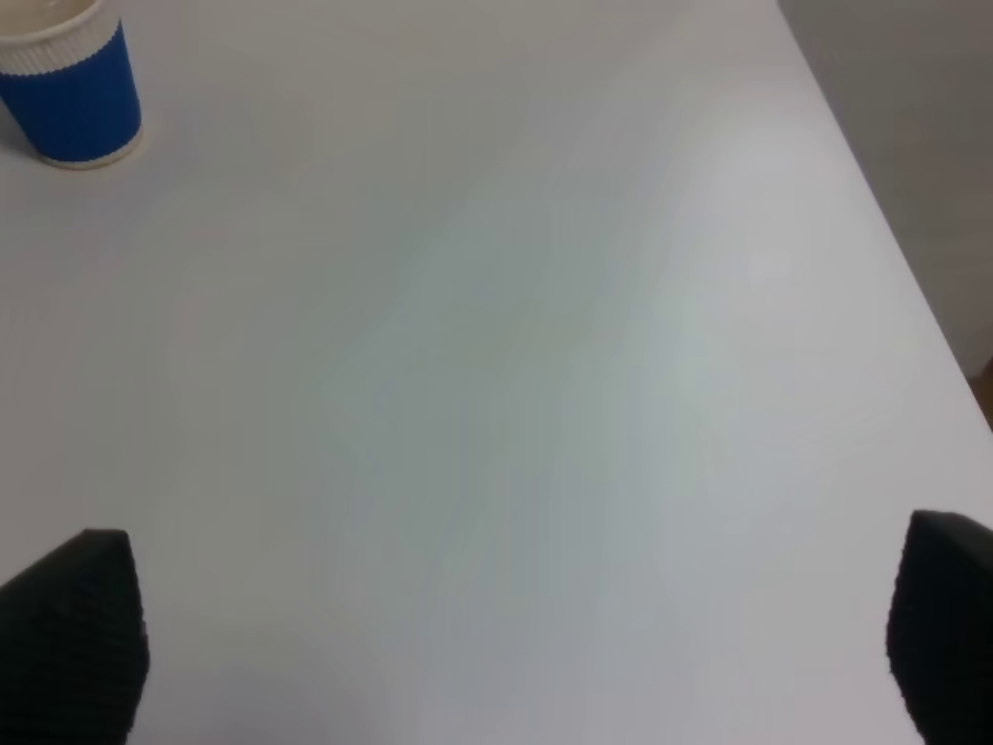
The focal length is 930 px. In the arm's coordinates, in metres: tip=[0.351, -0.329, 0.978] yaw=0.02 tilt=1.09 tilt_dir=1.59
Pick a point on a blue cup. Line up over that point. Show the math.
Blue cup: at (67, 93)
Spot straight below the gripper: below the picture
Gap right in the picture ≈ -0.212 m
Gap up in the picture ≈ 0.355 m
Picture right, in the arm's axes = (cos(yaw), sin(yaw)) = (cos(0.02), sin(0.02)) = (1.000, 0.020)
Picture up, in the arm's axes = (-sin(yaw), cos(yaw)) = (-0.020, 1.000)
Move = gap right · picture right + gap up · picture up = -0.212 · (1.000, 0.020) + 0.355 · (-0.020, 1.000) = (-0.219, 0.351) m
Target = tip + move = (0.351, -0.329) + (-0.219, 0.351) = (0.132, 0.022) m
Length of the move = √((-0.219)² + 0.351²) = 0.414 m
Lined up before moving (within 0.02 m)? 0.414 ≥ 0.02, so no
